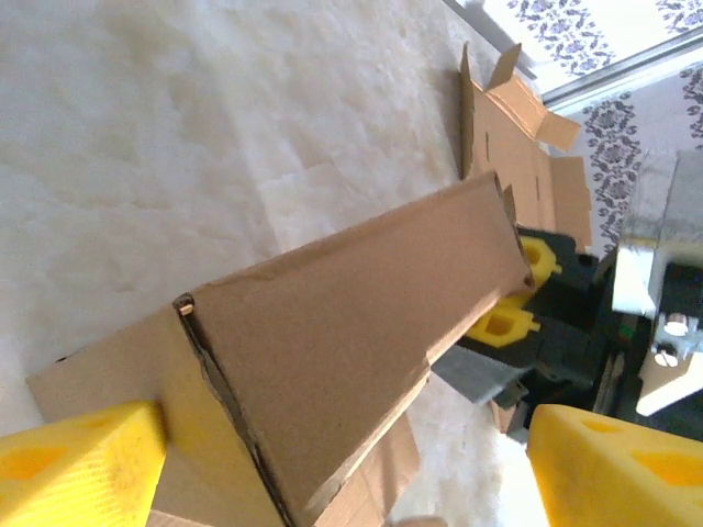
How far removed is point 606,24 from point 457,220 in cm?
63.3

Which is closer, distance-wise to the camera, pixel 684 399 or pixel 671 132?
pixel 684 399

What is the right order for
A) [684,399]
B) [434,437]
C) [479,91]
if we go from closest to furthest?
1. [684,399]
2. [434,437]
3. [479,91]

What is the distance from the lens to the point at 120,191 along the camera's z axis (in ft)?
0.714

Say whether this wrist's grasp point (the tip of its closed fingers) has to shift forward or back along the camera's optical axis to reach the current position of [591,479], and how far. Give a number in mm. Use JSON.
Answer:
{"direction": "back", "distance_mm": 22}

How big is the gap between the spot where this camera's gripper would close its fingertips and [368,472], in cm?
23.4

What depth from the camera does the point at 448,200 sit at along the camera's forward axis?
5.73 inches

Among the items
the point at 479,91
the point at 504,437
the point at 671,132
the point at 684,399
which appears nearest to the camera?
the point at 684,399

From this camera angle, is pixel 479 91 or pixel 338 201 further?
pixel 479 91

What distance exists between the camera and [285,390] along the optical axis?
3.36 inches

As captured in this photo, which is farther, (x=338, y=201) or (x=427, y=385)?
(x=427, y=385)

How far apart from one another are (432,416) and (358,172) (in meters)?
0.214

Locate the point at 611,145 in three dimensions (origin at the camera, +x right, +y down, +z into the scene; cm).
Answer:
(43.1, -19.7, 69.1)

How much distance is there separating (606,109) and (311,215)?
641mm

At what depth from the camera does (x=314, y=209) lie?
31.0 centimetres

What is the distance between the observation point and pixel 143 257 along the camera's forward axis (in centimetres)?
22.1

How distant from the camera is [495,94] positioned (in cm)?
54.7

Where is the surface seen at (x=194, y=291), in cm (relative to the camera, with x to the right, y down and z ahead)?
(-2.7, 0.4, 7.9)

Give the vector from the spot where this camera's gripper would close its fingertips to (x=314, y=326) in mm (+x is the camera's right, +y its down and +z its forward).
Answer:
(-7, -21, 0)

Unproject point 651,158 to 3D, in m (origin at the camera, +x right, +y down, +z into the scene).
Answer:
(0.094, -0.033, 0.130)

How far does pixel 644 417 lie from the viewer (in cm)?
16.2

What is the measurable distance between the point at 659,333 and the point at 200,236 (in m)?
0.214

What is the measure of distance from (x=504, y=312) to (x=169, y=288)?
166mm

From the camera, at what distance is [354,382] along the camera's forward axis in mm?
97

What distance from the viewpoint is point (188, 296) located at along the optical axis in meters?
0.079

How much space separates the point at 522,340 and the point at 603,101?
2.341 ft

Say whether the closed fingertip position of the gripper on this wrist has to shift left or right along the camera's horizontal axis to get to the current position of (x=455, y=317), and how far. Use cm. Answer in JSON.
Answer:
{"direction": "right", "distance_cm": 3.3}
